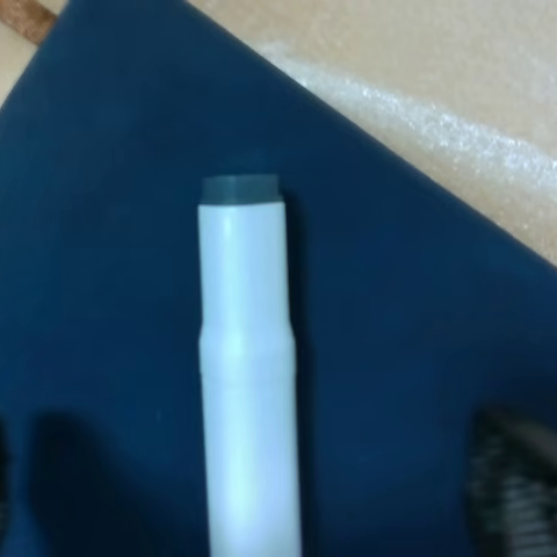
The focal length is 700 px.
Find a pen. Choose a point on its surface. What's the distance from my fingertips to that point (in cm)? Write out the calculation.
Where the fingertips would meet: at (227, 455), depth: about 12.0 cm
Pen: at (244, 371), depth: about 13.6 cm
Ahead = object depth - fingertip depth = 13.6 - 12.0 = 1.6 cm
Right of the fingertips: about 0.4 cm
Down from the fingertips: about -1.2 cm
Straight-line distance = sqrt(ahead^2 + right^2 + down^2) = sqrt(1.6^2 + 0.4^2 + (-1.2)^2) = 2.0 cm
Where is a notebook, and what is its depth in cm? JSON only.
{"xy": [72, 290], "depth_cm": 15.0}
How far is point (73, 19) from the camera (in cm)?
14.5
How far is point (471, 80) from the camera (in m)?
0.166
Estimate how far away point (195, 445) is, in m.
0.157
